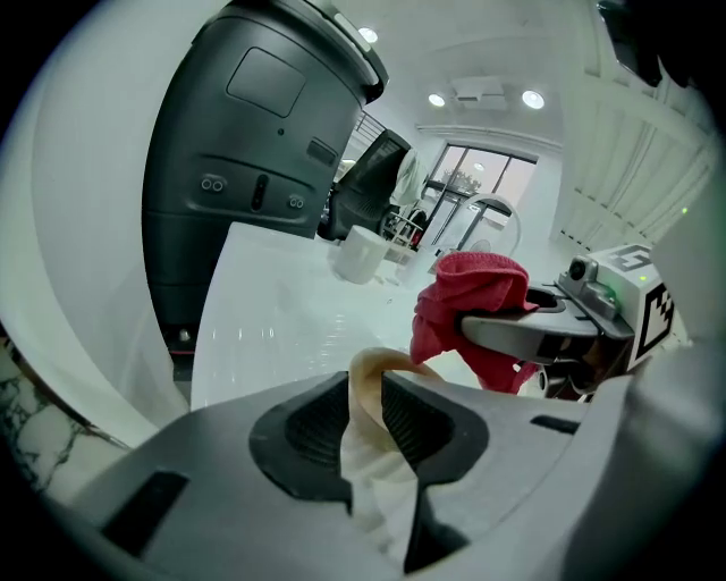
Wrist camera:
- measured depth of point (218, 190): 28.6 centimeters
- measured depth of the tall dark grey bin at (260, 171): 33.2 centimeters
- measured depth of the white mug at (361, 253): 30.9 centimeters
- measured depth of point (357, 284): 34.9 centimeters
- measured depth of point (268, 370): 12.0 centimeters
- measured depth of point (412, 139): 492.4 centimeters
